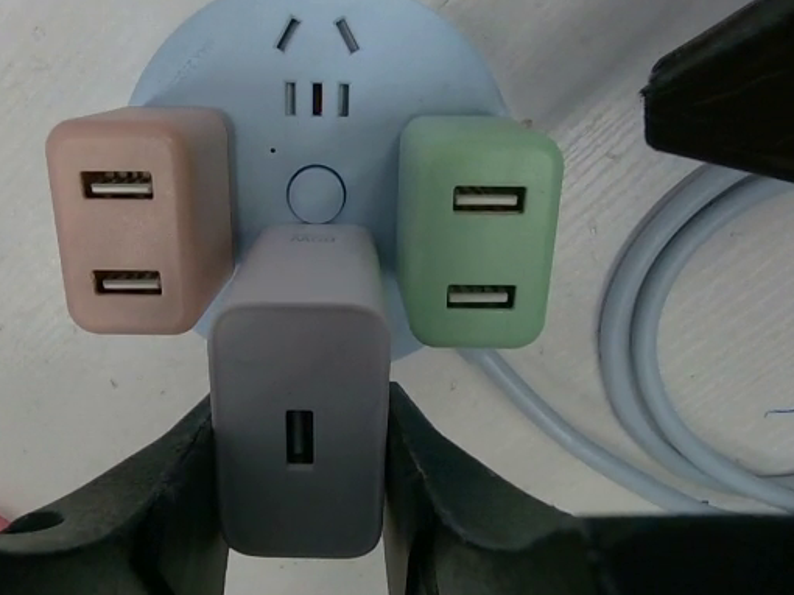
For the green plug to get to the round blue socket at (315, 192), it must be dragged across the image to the left.
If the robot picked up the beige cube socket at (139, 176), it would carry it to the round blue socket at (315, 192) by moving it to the right in the frame.
